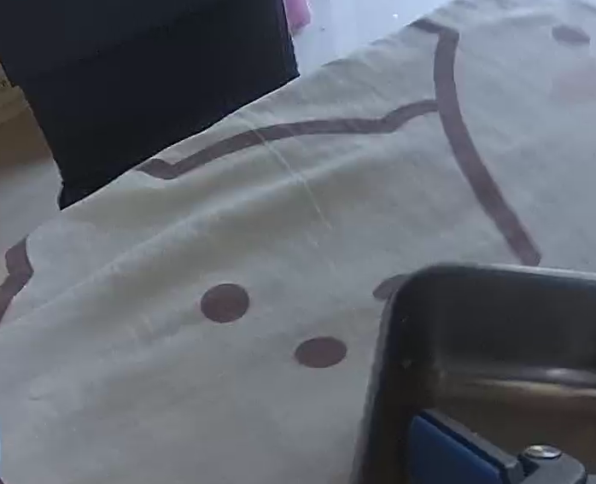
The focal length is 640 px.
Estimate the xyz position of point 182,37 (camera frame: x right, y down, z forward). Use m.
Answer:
(-0.141, -0.260, 0.771)

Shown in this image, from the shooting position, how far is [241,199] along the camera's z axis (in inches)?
11.54

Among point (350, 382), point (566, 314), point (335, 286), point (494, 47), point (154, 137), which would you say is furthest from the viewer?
point (154, 137)

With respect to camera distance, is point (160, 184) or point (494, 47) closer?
point (160, 184)

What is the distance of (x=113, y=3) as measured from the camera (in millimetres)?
687

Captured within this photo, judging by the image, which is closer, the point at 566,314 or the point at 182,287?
the point at 566,314

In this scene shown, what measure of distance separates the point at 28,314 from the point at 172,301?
6.6cm

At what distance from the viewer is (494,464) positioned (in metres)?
0.108

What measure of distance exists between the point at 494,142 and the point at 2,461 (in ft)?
0.862

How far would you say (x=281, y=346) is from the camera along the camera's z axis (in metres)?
0.241

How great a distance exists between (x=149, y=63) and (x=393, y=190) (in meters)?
0.567

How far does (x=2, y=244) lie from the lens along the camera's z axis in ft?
4.468

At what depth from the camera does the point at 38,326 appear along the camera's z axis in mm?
257

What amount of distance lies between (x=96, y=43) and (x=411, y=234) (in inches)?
22.60

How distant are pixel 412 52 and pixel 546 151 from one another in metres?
0.108

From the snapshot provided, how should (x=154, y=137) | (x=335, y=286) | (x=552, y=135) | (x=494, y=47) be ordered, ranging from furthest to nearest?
1. (x=154, y=137)
2. (x=494, y=47)
3. (x=552, y=135)
4. (x=335, y=286)

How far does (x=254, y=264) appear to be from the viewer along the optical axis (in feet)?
0.881

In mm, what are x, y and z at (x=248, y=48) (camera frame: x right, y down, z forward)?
(-62, -262, 835)

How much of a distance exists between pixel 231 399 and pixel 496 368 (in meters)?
0.096

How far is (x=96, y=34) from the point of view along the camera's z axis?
0.703m

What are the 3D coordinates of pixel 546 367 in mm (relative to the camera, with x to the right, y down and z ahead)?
(88, 42, 209)

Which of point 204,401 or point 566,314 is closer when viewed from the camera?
point 566,314

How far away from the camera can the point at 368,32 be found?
1.829 meters
